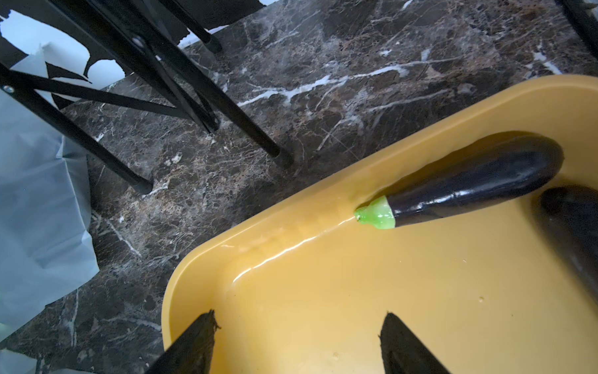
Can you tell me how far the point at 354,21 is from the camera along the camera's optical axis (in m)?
0.29

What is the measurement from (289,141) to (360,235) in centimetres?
13.0

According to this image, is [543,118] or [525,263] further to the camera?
[525,263]

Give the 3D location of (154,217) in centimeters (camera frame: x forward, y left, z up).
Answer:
(28.8, 19.1, -3.8)

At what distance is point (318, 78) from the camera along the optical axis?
0.28 metres

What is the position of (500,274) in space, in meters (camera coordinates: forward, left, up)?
(0.189, -0.171, -0.070)

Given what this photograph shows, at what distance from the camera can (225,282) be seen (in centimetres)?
23.3

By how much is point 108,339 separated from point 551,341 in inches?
17.47

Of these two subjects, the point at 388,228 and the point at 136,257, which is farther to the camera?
the point at 136,257

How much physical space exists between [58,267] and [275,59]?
0.35 m

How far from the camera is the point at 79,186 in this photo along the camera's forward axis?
299 millimetres

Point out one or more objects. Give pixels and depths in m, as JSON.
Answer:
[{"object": "yellow tray", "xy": [324, 302], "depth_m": 0.215}, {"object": "dark purple eggplant", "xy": [468, 183], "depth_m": 0.180}]

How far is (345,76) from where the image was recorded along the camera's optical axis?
0.28 meters

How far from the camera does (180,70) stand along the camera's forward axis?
0.493 ft

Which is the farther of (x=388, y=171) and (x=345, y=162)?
(x=345, y=162)

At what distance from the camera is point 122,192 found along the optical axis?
1.022ft

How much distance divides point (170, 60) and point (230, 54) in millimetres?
209

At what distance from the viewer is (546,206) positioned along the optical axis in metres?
0.18
